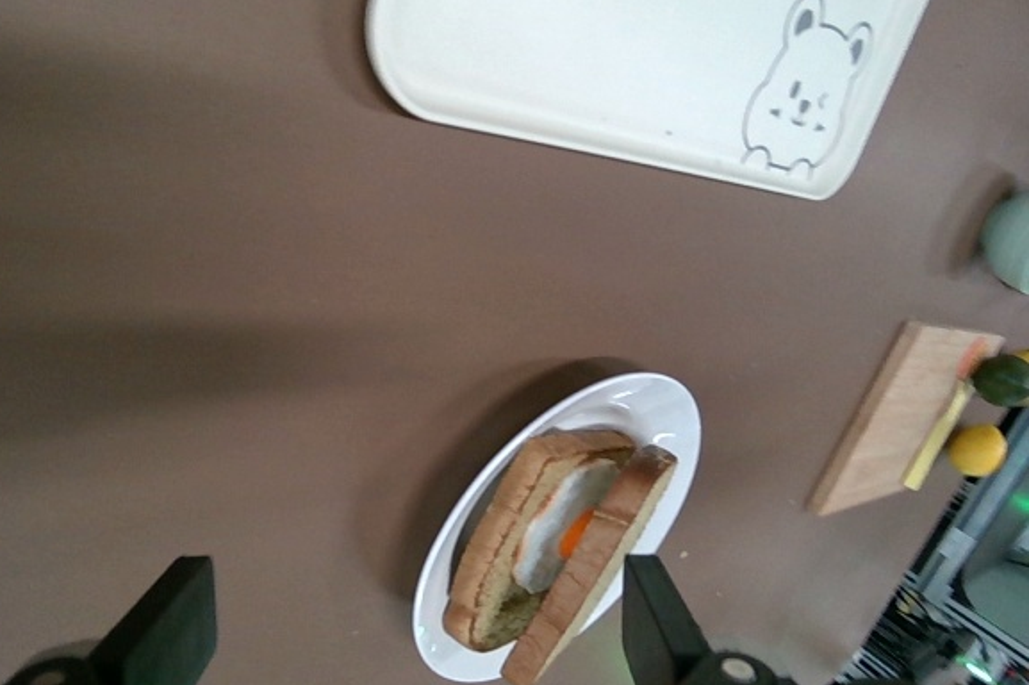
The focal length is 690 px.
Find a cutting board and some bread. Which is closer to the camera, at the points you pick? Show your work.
Cutting board: at (912, 389), depth ≈ 75.6 cm
Bread: at (623, 514), depth ≈ 35.6 cm
Depths: 35.6 < 75.6
Closer to the camera: bread
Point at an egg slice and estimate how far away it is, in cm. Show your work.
Position in the image: (578, 495)
Edges: (522, 585), (596, 461)
Apparent span = √((596 - 522)² + (585 - 461)²) = 144 px
Actual span ≈ 8.1 cm
Depth = focal length × actual span / apparent span = 690 × 8.1 / 144 = 38.8 cm
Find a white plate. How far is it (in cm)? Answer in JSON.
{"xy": [642, 405], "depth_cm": 41.7}
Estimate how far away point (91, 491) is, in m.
0.254
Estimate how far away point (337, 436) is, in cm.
31.3
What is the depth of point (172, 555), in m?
0.287
